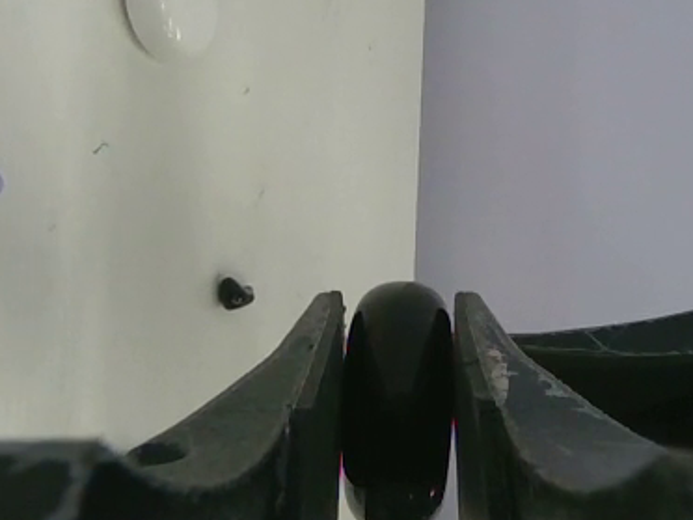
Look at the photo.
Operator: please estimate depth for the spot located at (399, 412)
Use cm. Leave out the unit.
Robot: 13
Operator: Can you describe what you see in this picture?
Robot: A glossy dark rounded object sits between two worn grey gripper fingers, above a pale surface with a small black item and part of a shiny white rounded object, with a plain greyish-lilac area to the right.
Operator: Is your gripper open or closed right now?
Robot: Partly open, around a dark object
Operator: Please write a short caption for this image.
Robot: A gripper with a shiny dark object between its fingers over a pale surface.
